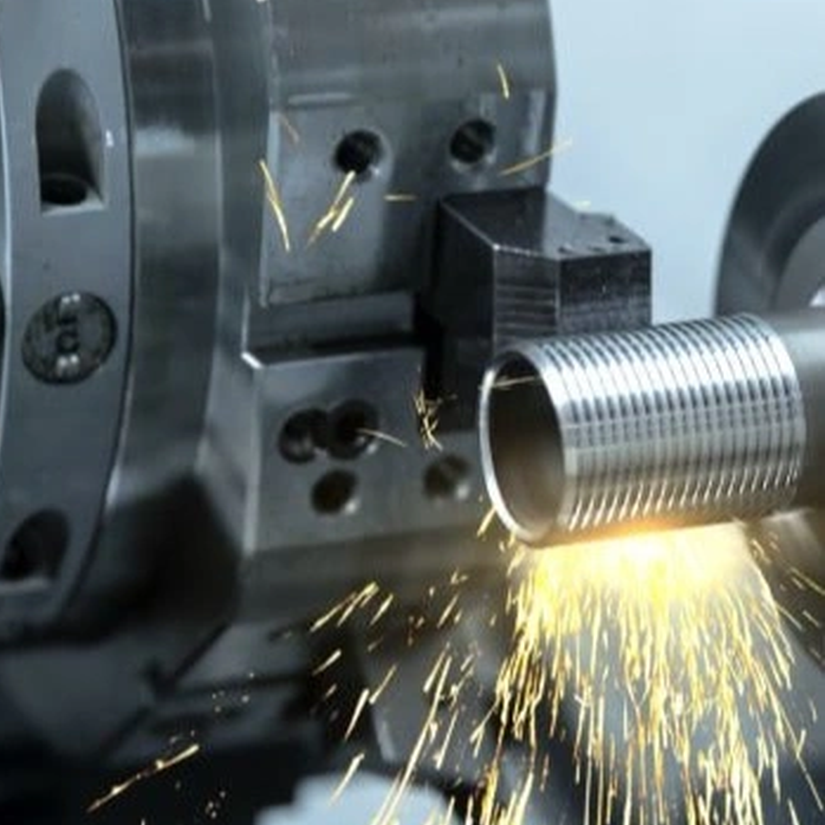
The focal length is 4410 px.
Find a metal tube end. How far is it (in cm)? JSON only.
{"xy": [644, 429], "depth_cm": 96.8}
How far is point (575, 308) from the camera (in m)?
1.025
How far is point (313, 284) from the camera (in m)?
1.045
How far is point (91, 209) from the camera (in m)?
1.043
